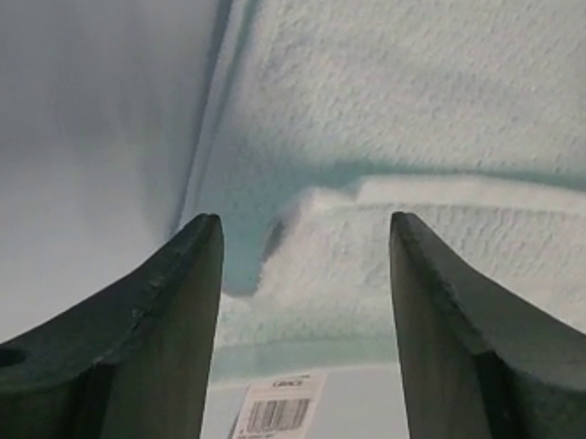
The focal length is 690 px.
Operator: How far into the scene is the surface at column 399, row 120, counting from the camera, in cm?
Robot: 20.1 cm.
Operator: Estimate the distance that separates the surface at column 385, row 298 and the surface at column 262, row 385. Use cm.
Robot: 5.1 cm.
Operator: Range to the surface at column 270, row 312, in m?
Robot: 0.220 m.
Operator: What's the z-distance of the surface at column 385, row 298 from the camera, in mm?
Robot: 241 mm.
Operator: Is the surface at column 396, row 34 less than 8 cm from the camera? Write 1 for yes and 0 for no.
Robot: 0
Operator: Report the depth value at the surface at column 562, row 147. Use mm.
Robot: 239 mm.
